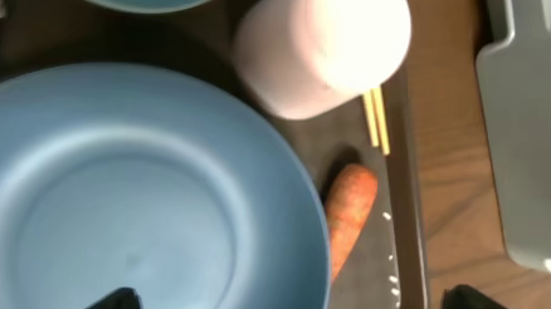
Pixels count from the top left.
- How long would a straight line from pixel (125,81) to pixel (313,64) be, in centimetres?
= 8.6
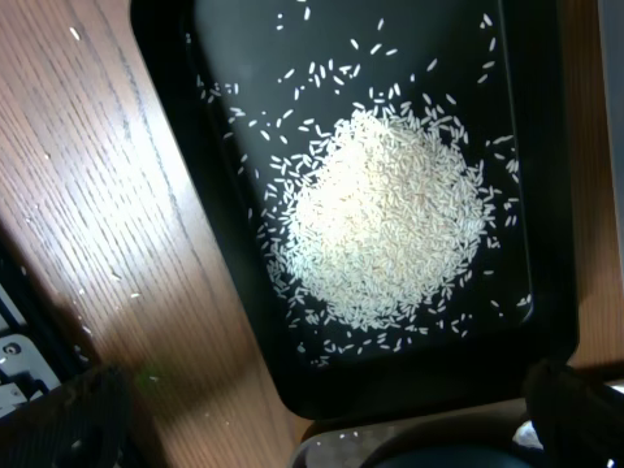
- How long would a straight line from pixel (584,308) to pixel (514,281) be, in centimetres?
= 5.8
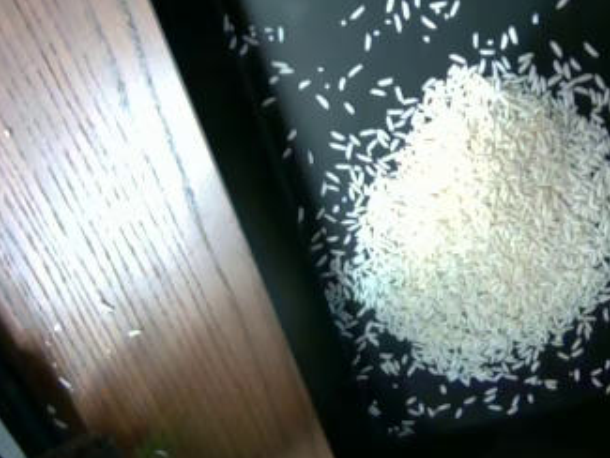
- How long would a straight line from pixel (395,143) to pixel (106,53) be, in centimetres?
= 12.0
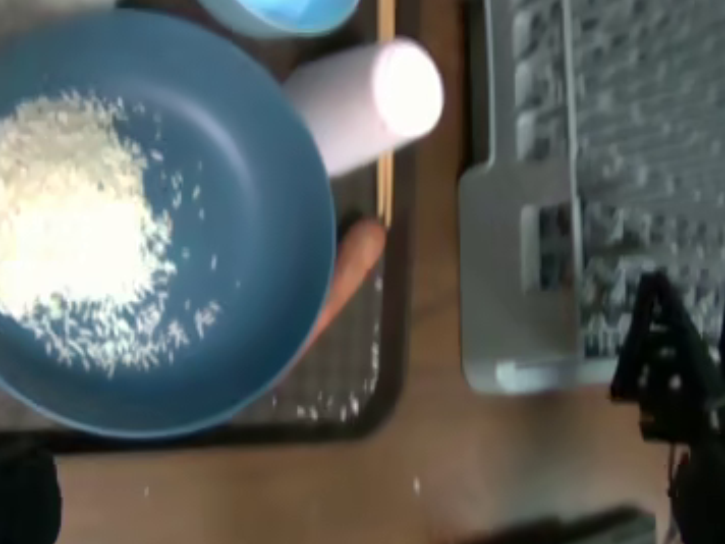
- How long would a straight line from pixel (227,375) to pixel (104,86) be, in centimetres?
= 16.2
